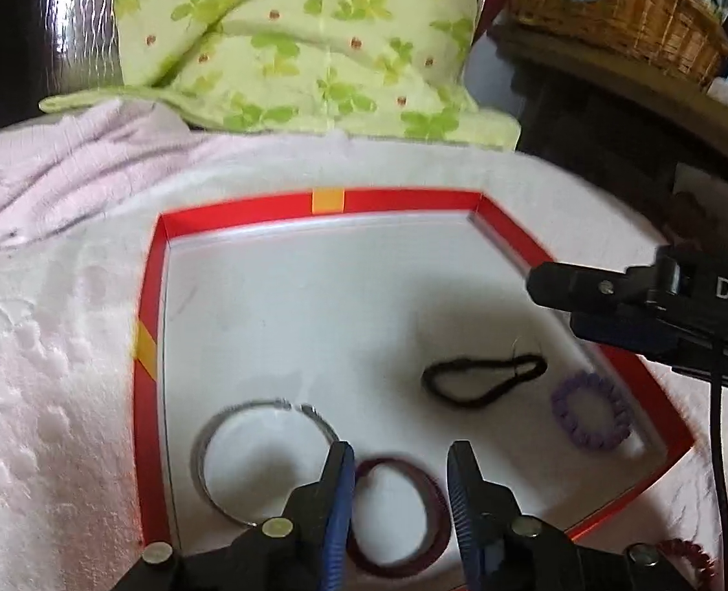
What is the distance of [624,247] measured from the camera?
407mm

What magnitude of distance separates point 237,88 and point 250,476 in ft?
2.04

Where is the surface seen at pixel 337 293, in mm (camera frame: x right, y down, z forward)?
(-16, -1, 242)

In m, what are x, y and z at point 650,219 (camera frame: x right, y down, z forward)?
(0.634, -0.197, 0.715)

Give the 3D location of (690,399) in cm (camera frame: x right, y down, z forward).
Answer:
(25.4, 7.2, 22.4)

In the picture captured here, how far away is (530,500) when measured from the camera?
151 millimetres

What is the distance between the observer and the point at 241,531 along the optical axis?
128mm

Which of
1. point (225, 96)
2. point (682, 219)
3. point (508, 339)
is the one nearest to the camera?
point (508, 339)

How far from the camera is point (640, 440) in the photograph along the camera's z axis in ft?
0.59

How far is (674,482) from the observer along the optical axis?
0.16 metres

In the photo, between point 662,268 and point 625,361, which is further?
point 625,361

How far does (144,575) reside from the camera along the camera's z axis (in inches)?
2.27

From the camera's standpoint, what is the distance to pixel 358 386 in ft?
0.62

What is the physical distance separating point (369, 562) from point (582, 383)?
163mm

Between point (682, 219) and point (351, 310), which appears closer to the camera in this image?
point (351, 310)

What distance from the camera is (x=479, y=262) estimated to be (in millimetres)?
293

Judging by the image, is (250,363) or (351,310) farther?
(351,310)

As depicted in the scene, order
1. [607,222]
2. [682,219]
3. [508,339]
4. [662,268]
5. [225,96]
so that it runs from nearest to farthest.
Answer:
[662,268]
[508,339]
[607,222]
[225,96]
[682,219]

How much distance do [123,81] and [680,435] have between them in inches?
34.90

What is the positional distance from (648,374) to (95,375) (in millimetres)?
321

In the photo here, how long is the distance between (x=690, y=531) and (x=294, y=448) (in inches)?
8.91

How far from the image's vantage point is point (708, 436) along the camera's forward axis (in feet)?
0.63

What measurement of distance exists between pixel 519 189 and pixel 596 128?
694mm
